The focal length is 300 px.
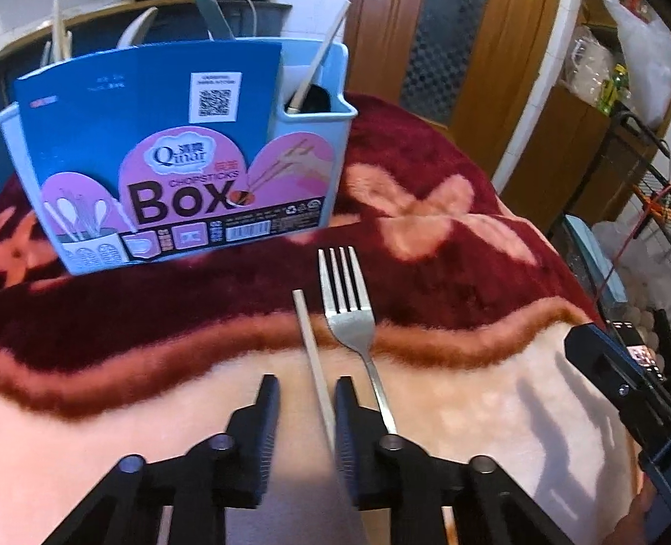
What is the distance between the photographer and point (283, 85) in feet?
0.54

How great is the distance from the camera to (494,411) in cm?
12.6

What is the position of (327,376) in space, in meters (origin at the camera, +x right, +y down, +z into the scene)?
(-0.003, 0.045, 0.126)

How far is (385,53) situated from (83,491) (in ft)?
4.93

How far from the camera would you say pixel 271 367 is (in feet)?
0.41

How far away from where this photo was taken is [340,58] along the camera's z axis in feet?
0.49

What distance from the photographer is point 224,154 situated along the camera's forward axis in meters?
0.12

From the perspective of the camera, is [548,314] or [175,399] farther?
[548,314]

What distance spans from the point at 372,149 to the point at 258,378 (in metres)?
0.25

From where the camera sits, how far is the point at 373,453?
0.245ft

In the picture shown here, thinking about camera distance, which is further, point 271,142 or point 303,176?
point 303,176

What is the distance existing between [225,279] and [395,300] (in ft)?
0.30

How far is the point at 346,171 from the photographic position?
0.820ft

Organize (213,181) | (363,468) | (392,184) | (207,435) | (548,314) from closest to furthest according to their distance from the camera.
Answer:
(363,468)
(207,435)
(213,181)
(548,314)
(392,184)

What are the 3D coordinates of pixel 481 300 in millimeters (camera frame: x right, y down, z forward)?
(92, 15, 174)

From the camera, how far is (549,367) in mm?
150

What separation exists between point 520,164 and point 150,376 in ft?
4.91

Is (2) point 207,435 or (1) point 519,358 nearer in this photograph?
(2) point 207,435

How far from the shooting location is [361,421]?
0.09m

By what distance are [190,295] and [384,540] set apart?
0.14 meters

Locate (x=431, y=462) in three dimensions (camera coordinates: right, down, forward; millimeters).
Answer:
(27, 50, 67)

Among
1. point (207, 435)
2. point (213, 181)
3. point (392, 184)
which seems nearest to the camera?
point (207, 435)

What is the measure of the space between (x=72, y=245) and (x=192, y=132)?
0.322 ft
